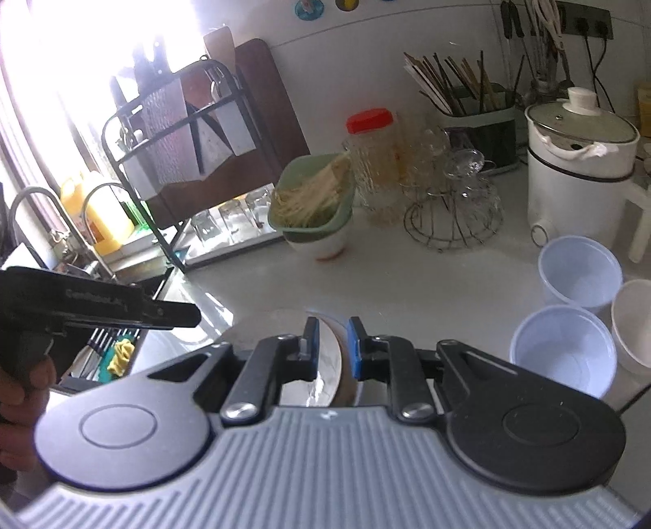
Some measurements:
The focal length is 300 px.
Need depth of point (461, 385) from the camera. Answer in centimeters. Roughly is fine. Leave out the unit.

6

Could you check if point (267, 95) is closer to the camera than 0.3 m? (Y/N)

N.

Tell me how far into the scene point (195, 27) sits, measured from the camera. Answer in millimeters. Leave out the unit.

451

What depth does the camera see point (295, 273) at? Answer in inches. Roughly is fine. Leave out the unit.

20

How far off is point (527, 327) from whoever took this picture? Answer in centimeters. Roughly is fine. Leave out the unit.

24

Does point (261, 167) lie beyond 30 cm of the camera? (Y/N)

Y.

